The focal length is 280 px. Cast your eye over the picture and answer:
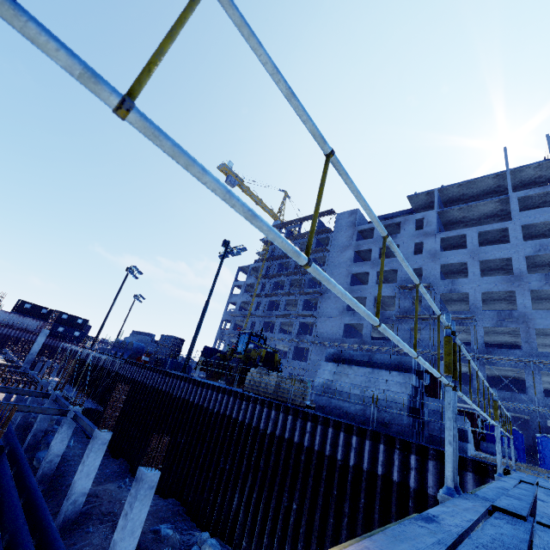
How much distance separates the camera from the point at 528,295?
27.8m

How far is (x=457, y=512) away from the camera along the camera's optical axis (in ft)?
4.99

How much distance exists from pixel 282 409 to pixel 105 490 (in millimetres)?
10985

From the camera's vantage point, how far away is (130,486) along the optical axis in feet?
51.7

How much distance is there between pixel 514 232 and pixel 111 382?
4455 centimetres

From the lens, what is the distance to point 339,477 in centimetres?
988

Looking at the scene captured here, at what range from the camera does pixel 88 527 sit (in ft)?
39.5

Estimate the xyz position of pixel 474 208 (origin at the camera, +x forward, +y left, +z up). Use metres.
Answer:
(36.22, -26.32, 8.77)

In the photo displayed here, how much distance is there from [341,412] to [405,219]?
3647 cm

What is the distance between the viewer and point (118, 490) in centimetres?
1498

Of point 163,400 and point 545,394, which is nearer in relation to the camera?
point 163,400

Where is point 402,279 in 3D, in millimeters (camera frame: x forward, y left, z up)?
(36906, -17127, -634)

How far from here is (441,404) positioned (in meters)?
9.33

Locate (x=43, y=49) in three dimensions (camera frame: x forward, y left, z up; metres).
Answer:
(0.43, 0.36, 0.35)

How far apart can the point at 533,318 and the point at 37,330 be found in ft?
242

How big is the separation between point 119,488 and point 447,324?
65.2ft

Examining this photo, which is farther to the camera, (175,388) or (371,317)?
(175,388)

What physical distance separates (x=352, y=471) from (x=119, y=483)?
14.4 meters

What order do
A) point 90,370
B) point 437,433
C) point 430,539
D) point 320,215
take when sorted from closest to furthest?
point 430,539 → point 437,433 → point 90,370 → point 320,215

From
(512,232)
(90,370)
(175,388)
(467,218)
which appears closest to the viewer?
(175,388)

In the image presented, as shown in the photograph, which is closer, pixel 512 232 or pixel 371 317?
pixel 371 317

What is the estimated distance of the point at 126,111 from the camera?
0.50 m

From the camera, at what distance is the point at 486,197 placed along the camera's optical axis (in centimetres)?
3906
